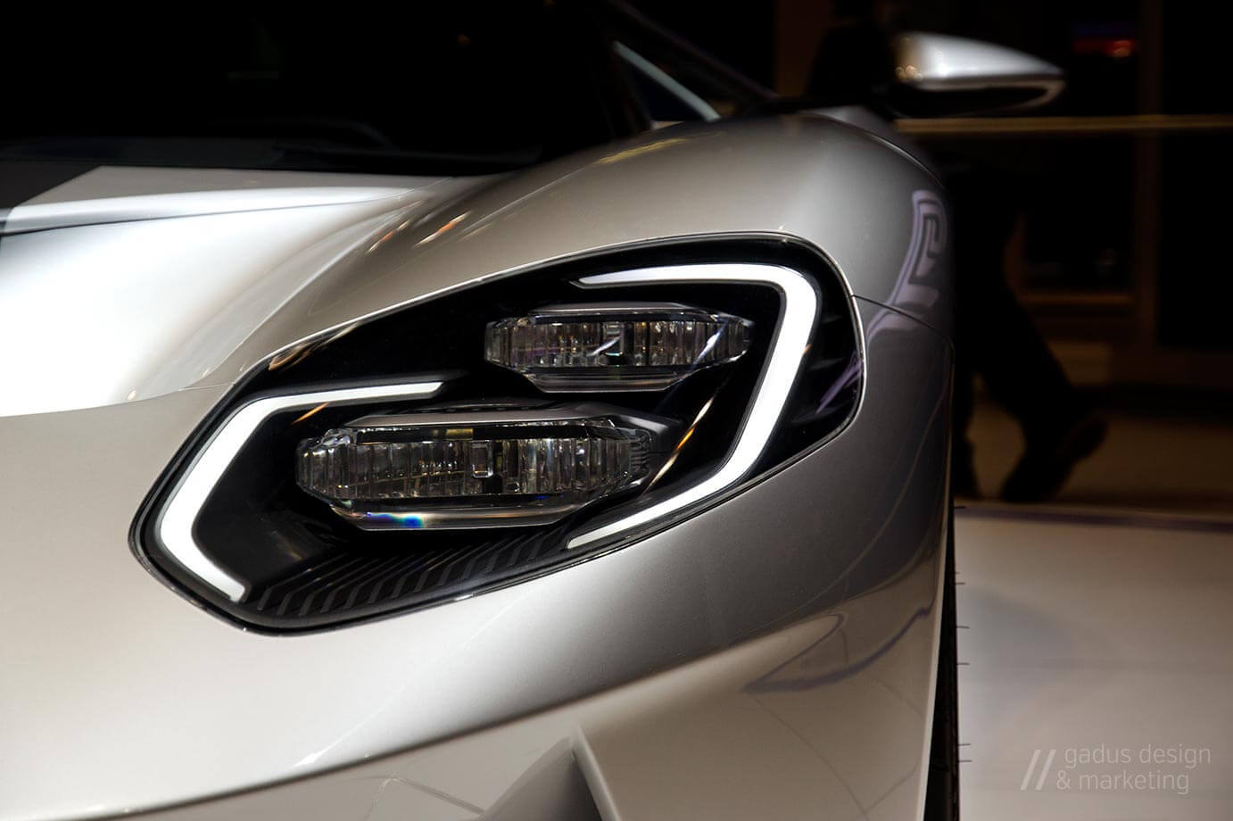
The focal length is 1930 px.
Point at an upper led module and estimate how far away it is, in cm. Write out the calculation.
Position in the image: (614, 344)
Endpoints: (486, 349), (748, 339)
Span in the image = sqrt((748 - 486)^2 + (349 - 339)^2) = 262 px
True span: about 18.6 cm
Distance from the camera = focal length * true span / span in the image = 1930 * 18.6 / 262 = 137.0 cm
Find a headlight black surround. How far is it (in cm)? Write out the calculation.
Position in the image: (448, 352)
Endpoints: (137, 553), (852, 312)
Span in the image = sqrt((852 - 137)^2 + (553 - 312)^2) = 755 px
True span: about 53.0 cm
Distance from the camera = focal length * true span / span in the image = 1930 * 53.0 / 755 = 135.5 cm
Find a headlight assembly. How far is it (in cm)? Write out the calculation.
Position in the image: (503, 433)
Endpoints: (138, 551), (854, 319)
Span in the image = sqrt((854 - 138)^2 + (551 - 319)^2) = 753 px
True span: about 52.7 cm
Distance from the camera = focal length * true span / span in the image = 1930 * 52.7 / 753 = 135.1 cm
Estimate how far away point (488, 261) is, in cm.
140.6
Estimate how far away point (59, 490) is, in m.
1.292
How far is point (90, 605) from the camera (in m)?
1.248
